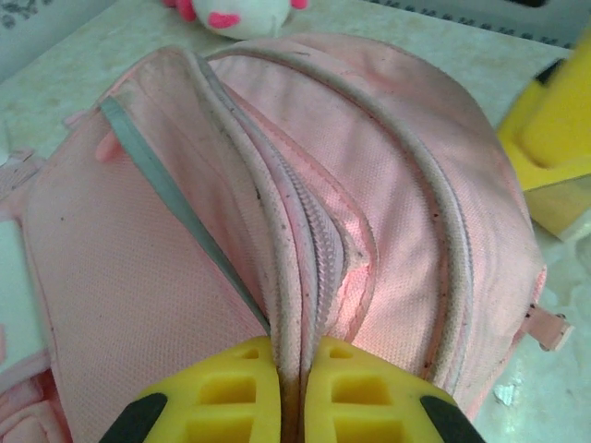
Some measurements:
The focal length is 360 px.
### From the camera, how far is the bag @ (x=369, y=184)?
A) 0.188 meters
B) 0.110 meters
B) 0.110 meters

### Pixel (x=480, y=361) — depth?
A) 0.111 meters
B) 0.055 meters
A) 0.111 meters

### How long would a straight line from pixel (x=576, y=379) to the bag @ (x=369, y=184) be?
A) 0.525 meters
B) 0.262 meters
B) 0.262 meters

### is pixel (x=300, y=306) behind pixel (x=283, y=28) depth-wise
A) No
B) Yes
A) No

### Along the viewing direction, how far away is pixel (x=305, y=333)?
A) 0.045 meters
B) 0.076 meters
B) 0.076 meters

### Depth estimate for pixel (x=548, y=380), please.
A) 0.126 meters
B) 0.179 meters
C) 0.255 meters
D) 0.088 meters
C) 0.255 meters

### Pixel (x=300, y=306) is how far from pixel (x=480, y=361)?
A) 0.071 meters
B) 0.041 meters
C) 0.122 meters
A) 0.071 meters

